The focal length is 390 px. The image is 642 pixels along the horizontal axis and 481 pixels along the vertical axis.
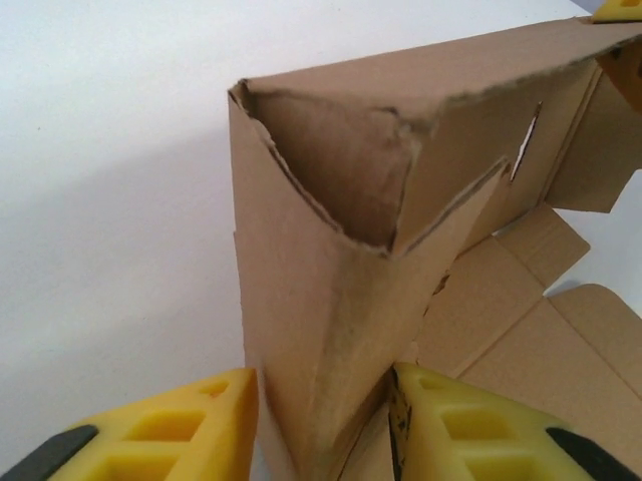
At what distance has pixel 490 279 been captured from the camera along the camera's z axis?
190 millimetres

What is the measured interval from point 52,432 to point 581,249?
25.2 cm

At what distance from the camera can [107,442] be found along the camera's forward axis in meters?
0.061

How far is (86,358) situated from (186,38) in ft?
0.602

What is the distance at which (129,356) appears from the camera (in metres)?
0.127

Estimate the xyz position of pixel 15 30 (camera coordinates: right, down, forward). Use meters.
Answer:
(-0.148, -0.103, 0.191)

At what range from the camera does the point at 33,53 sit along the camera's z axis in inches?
7.33

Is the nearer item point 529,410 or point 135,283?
point 529,410

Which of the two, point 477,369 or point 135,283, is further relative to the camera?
point 477,369

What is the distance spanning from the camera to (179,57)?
213mm

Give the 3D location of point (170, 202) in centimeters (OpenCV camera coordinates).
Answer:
(-6.1, -1.6, 16.3)

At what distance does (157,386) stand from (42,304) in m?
0.047

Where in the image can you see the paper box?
(331, 150)

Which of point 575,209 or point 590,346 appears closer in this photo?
point 590,346

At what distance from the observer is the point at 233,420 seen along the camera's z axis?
74mm

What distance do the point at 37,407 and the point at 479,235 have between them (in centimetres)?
19.1

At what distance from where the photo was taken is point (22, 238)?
13.8 cm

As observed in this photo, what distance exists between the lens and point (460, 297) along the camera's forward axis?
0.587 ft
